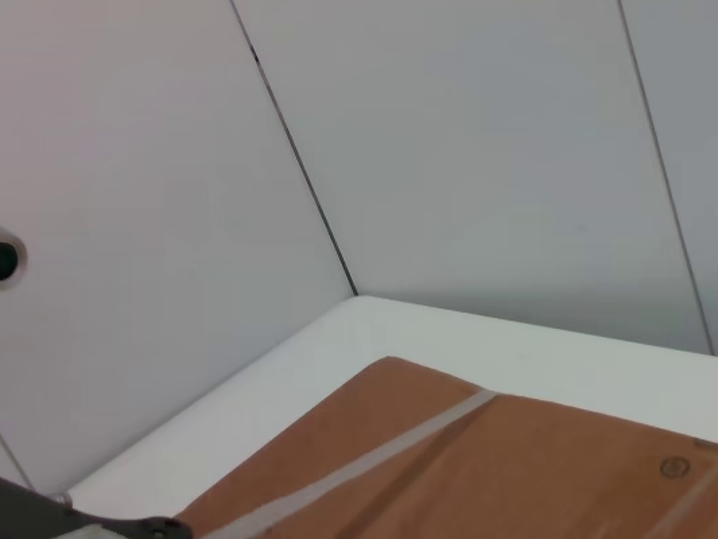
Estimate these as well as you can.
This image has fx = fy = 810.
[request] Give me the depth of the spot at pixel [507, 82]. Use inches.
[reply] approximately 27.1 in
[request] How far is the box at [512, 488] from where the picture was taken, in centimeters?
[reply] approximately 47.5 cm
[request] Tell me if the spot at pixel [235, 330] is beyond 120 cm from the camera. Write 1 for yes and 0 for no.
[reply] 0
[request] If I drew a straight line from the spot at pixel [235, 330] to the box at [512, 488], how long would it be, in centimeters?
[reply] approximately 43.8 cm
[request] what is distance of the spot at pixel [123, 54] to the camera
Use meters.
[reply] approximately 0.752 m
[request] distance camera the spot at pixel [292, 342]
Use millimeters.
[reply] approximately 871 mm
